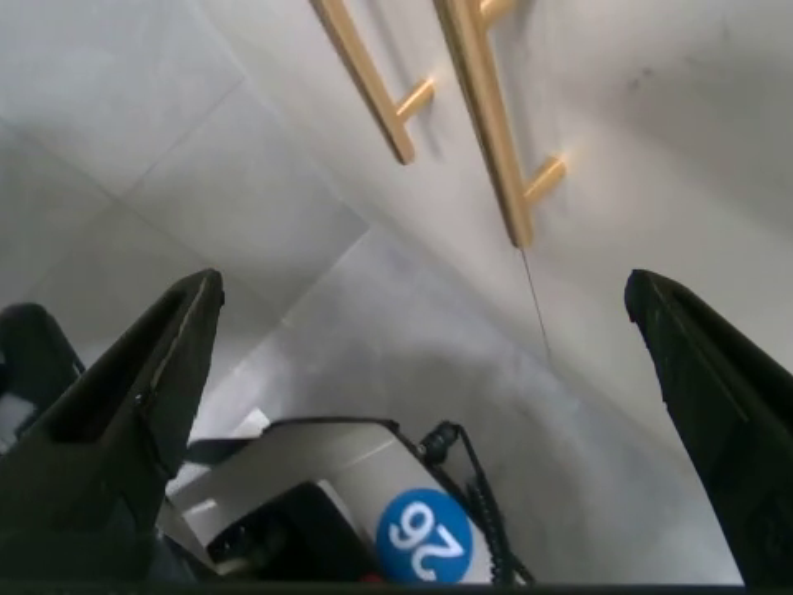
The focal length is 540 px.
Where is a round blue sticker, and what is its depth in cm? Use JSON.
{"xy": [425, 539], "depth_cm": 54.1}
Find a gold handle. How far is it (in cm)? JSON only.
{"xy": [392, 114], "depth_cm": 24.7}
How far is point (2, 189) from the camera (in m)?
0.55
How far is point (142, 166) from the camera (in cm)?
62.2
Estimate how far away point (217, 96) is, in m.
0.62
